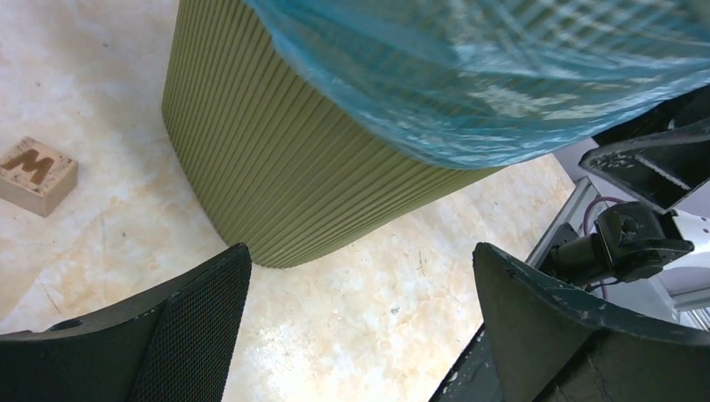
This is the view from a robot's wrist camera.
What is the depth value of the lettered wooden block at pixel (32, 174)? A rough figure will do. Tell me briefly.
Its depth is about 219 mm.
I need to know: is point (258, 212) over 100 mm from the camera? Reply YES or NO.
YES
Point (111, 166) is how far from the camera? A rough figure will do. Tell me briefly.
274 mm from the camera.
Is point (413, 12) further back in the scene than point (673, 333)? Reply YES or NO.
YES
